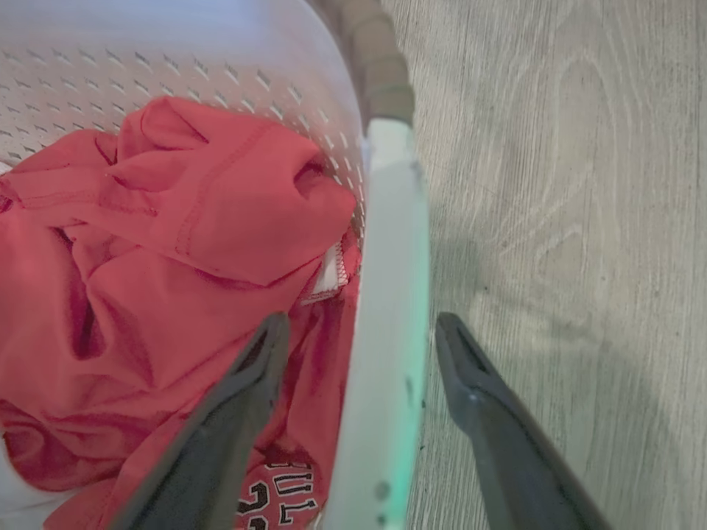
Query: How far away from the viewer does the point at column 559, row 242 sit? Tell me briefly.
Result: About 8.4 inches.
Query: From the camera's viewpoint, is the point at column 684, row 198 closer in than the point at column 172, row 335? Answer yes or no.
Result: No.
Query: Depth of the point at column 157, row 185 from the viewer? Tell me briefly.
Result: That's 6.1 inches.
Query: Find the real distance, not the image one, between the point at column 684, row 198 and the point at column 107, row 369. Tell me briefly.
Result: approx 12.5 inches
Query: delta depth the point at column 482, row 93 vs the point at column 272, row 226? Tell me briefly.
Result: Around 3.6 inches, I think.
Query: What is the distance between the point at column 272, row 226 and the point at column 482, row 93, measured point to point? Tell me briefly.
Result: Around 6.8 inches.
